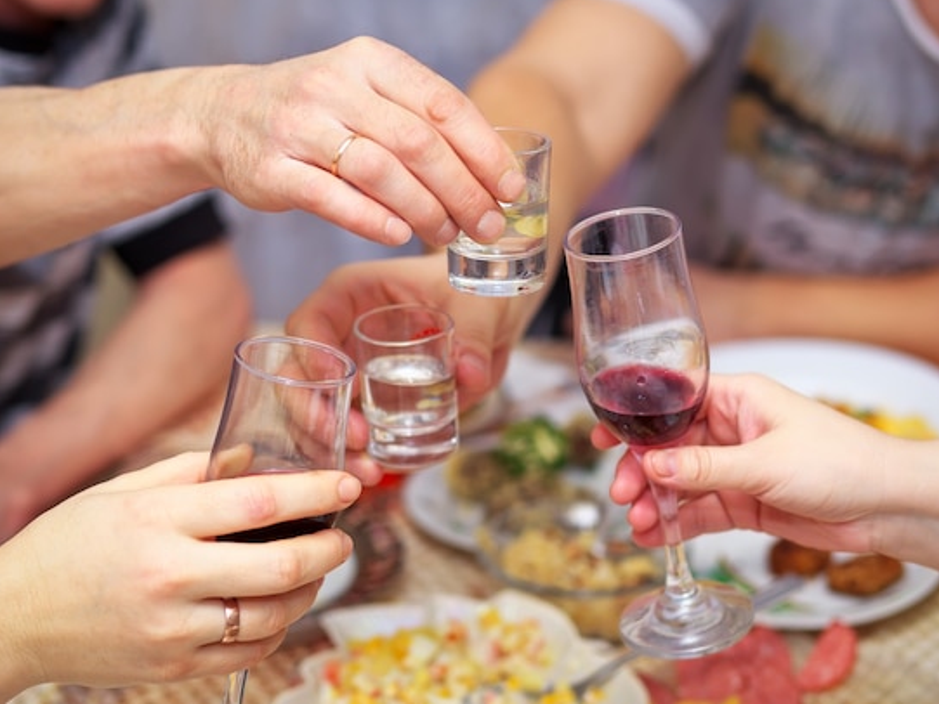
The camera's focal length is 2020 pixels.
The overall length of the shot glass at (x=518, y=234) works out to 71 millimetres.
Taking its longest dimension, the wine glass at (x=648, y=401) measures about 190 millimetres.
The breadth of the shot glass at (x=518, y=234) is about 35 millimetres.
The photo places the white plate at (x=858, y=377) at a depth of 1253 millimetres.
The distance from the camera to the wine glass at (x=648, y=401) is 843 millimetres.
